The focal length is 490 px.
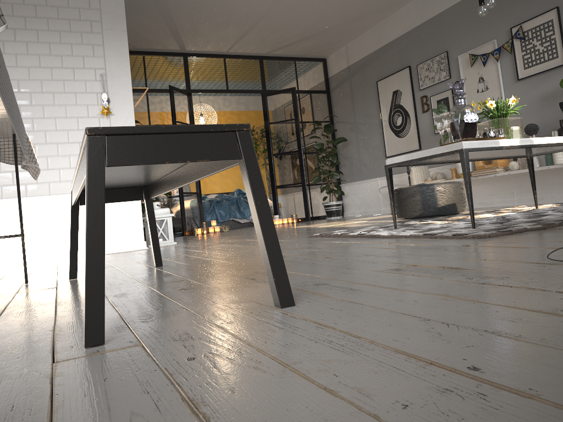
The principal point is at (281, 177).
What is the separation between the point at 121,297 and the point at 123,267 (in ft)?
4.31

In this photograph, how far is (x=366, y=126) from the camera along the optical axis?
26.8ft

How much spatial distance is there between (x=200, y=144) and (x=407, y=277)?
697 mm

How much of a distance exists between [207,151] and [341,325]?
1.69 feet

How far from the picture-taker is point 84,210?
15.0ft

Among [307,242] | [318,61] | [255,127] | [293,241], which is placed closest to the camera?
[307,242]

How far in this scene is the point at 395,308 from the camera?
102 cm

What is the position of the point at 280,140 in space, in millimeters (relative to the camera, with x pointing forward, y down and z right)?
(8428, -648, -24)

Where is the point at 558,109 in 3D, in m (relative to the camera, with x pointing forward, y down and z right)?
(5.06, -0.72, 2.88)

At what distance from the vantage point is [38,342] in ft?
3.51

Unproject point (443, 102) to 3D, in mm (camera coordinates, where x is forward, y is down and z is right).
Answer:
(6505, -1008, 2165)

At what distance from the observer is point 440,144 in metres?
6.03

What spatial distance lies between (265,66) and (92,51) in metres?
4.28

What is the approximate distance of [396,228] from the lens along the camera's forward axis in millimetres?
3332

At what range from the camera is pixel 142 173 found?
1950 millimetres

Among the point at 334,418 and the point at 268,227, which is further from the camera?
the point at 268,227

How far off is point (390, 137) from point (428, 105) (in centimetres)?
95

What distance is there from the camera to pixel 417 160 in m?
3.06

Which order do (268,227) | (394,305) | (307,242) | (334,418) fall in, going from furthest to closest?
(307,242) → (268,227) → (394,305) → (334,418)

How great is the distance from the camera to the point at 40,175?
14.5ft

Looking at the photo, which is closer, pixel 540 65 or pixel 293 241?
pixel 293 241

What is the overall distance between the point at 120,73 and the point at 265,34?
332 cm

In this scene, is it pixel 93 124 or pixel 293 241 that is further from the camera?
pixel 93 124
